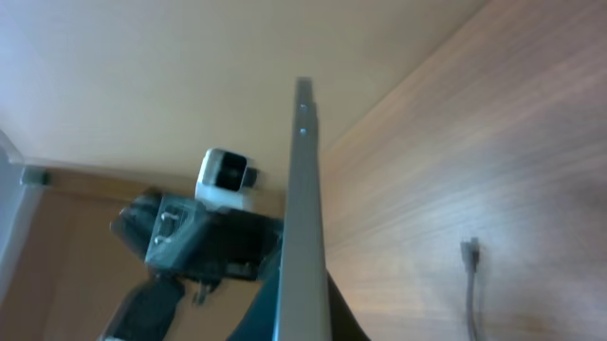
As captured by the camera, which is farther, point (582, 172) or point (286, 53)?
point (286, 53)

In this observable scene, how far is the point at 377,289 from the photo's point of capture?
1.697 feet

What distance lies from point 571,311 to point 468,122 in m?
0.230

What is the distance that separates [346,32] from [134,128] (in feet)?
1.793

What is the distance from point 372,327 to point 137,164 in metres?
0.782

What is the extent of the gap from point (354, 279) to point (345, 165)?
0.811 feet

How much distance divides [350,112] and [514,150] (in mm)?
351

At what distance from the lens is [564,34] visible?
30.7cm

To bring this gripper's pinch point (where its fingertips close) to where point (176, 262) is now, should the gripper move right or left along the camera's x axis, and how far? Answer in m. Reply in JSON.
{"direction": "left", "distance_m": 0.105}

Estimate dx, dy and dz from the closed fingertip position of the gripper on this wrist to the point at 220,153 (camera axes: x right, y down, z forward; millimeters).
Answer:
(-85, -52, 234)

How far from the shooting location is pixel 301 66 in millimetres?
527

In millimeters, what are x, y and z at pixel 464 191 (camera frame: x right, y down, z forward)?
(208, 28, 388)

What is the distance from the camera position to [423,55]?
1.617 feet

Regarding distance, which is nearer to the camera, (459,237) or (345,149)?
(459,237)

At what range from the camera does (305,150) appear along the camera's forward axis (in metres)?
0.108

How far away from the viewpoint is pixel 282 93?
0.593m

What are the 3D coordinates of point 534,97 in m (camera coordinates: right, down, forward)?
(0.250, -0.078, 0.325)

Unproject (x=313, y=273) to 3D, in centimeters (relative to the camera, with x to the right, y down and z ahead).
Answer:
(0.3, 2.4, 7.0)

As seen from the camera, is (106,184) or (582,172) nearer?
(582,172)

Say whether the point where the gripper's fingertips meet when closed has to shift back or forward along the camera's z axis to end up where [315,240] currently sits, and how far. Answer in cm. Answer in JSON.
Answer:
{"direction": "back", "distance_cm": 1.8}

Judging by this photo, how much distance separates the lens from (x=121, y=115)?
2.220 ft

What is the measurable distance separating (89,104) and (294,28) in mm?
480

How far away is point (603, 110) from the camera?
26.7cm

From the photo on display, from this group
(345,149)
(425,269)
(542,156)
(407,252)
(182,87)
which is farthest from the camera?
(345,149)

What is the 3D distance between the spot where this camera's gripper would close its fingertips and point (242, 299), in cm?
92.5

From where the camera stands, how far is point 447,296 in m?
0.383

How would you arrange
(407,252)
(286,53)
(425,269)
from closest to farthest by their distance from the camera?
(425,269) → (407,252) → (286,53)
